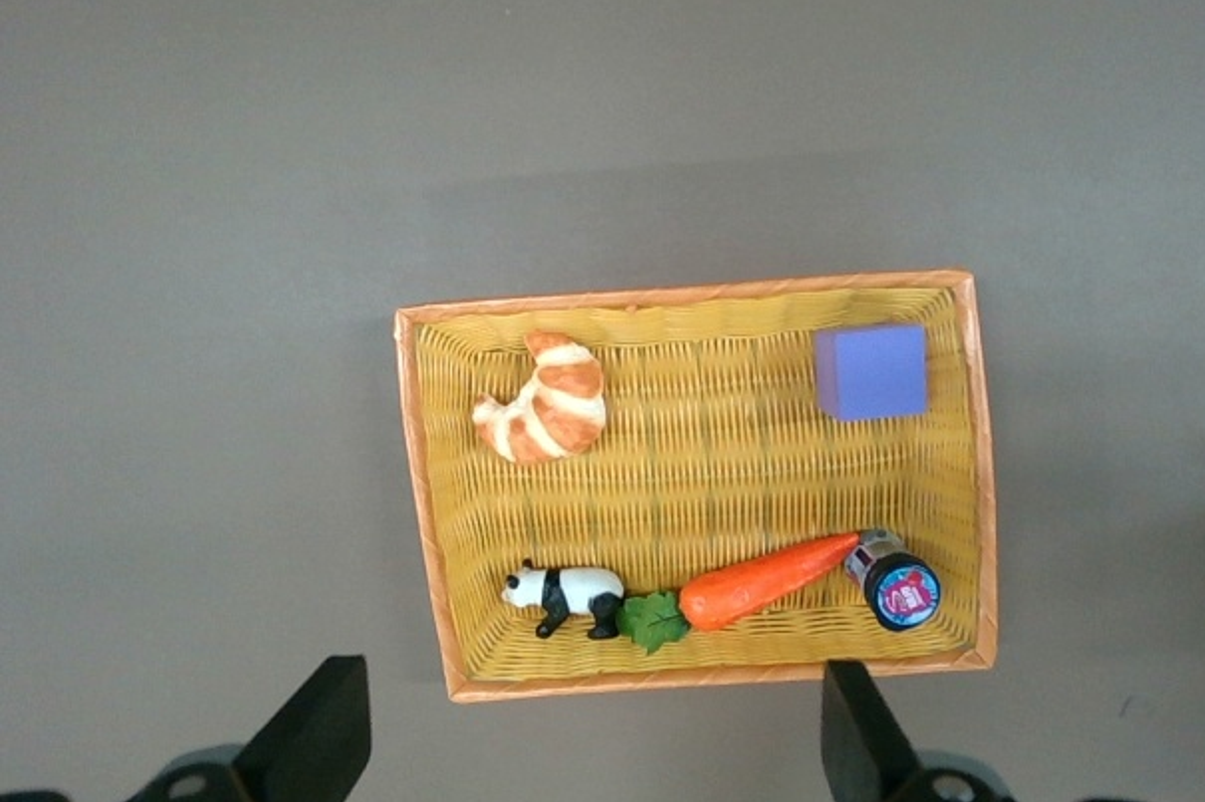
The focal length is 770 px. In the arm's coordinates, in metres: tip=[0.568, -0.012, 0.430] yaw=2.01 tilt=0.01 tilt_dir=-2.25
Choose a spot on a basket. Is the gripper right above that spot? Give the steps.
Basket: pixel (720, 466)
Spot straight below the gripper: (635, 454)
Gap right in the picture ≈ 0.065 m
Gap up in the picture ≈ -0.010 m
Picture right, in the arm's axes = (cos(yaw), sin(yaw)) = (cos(2.01), sin(2.01)) = (-0.425, 0.905)
Picture up, in the arm's axes = (-sin(yaw), cos(yaw)) = (-0.905, -0.425)
Move = gap right × picture right + gap up × picture up = 0.065 × (-0.425, 0.905) + (-0.010) × (-0.905, -0.425) = (-0.019, 0.063) m
New position = tip + move = (0.568, -0.012) + (-0.019, 0.063) = (0.549, 0.051) m
Length of the move = √((-0.019)² + 0.063²) = 0.066 m
Lined up (within 0.02 m)? 0.066 ≥ 0.02, so no
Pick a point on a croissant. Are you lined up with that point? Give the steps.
Croissant: pixel (554, 416)
Spot straight below the gripper: (635, 454)
Gap right in the picture ≈ -0.054 m
Gap up in the picture ≈ 0.033 m
Picture right, in the arm's axes = (cos(yaw), sin(yaw)) = (cos(2.01), sin(2.01)) = (-0.425, 0.905)
Picture up, in the arm's axes = (-sin(yaw), cos(yaw)) = (-0.905, -0.425)
Move = gap right × picture right + gap up × picture up = -0.054 × (-0.425, 0.905) + 0.033 × (-0.905, -0.425) = (-0.007, -0.063) m
New position = tip + move = (0.568, -0.012) + (-0.007, -0.063) = (0.561, -0.075) m
Length of the move = √((-0.007)² + (-0.063)²) = 0.063 m
Lined up (within 0.02 m)? 0.063 ≥ 0.02, so no
